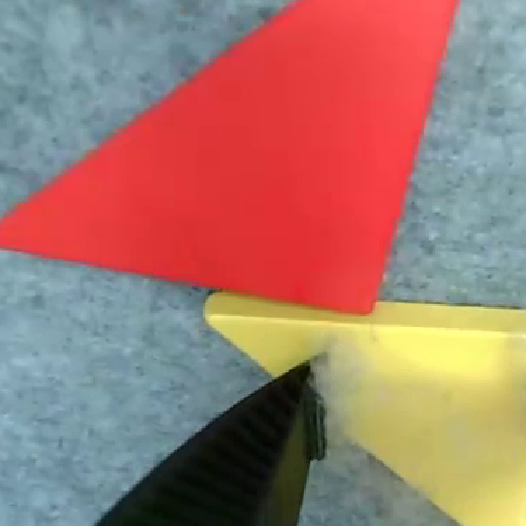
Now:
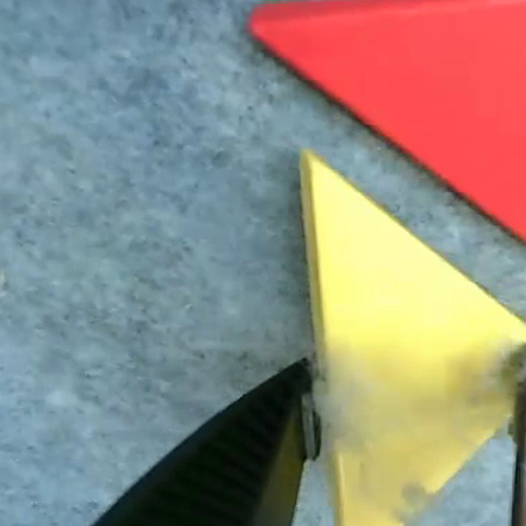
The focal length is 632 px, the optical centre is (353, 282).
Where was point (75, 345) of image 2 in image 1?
[25, 498]
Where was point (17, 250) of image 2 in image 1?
out of view
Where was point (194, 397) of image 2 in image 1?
hidden
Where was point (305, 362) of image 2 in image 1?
on the gripper
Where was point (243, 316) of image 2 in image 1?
[143, 433]
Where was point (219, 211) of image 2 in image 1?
[68, 348]
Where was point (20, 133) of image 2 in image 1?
out of view
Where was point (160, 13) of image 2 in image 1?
out of view
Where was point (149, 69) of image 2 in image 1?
out of view
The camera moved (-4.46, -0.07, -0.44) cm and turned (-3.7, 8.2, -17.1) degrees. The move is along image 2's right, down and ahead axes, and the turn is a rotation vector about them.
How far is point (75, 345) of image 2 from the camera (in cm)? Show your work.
In image 1: (25, 498)
Lens distortion: small
Corrected for the turn = (25, 498) rotated by (3.7, -8.2, 17.1) degrees = (-142, 345)
Disparity in x = -142 − 75 = -217 px
Pixels from centre = -142 − 353 = -495 px
Depth = (focal length × move right − pixels from centre × move ahead) / disparity = (632 × (-4.46) − (-495) × (-0.44)) / (-217) = (-2818.72 − 217.8) / (-217) = -3036.52 / (-217) = 14.0 cm
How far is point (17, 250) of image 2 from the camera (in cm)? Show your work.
In image 1: out of view, so can't triangulate
Depth by eye ≈ 12.6 cm
